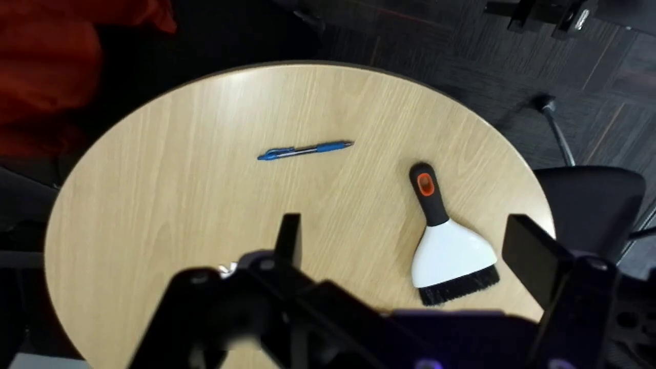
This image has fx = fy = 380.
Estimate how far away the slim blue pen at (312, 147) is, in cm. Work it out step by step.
Physical span ~ 13.9 cm
Edges: (258, 156), (353, 142)
Apparent span = sqrt((353 - 258)**2 + (156 - 142)**2) = 96 px
Depth = focal length * physical span / apparent span = 380 * 13.9 / 96 = 55.0 cm
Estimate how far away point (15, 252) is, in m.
0.733
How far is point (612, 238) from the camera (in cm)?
105.8
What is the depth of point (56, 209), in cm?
57.1
